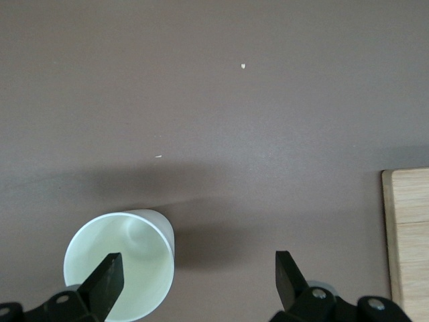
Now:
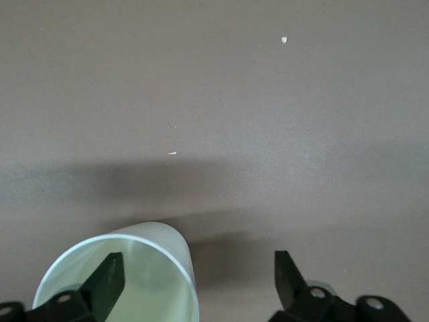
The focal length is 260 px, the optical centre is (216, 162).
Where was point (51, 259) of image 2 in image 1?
[68, 240]
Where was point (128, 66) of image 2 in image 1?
[122, 89]
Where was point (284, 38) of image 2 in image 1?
[243, 64]
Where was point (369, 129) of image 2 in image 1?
[311, 133]
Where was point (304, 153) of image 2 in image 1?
[261, 154]
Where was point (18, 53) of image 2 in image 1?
[37, 82]
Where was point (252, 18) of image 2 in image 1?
[218, 49]
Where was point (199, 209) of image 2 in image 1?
[180, 199]
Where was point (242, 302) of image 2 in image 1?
[215, 270]
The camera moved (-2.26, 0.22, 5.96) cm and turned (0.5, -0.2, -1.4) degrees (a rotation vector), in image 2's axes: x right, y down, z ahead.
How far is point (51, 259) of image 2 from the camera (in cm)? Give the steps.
In image 1: (68, 240)
Lens distortion: small
Without the rotation = (68, 240) rotated by (-0.5, 0.2, 1.4) degrees = (67, 239)
Shift in y = 239 - 259 = -20 px
Pixels from centre = 239 - 162 = 77 px
Depth = (focal length * move down - pixels from centre * move ahead) / shift = (260 * 0.22 - 77 * 5.96) / (-20) = (57.2 - 458.92) / (-20) = -401.72 / (-20) = 20.1 cm
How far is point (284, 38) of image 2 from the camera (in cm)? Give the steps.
In image 1: (243, 64)
Lens distortion: small
Without the rotation = (243, 64) rotated by (-0.5, 0.2, 1.4) degrees = (246, 67)
Shift in x = 246 - 284 = -38 px
Pixels from centre = 246 - 216 = 30 px
Depth = (focal length * move right - pixels from centre * move ahead) / shift = (260 * (-2.26) - 30 * 5.96) / (-38) = (-587.6 - 178.8) / (-38) = -766.4 / (-38) = 20.2 cm
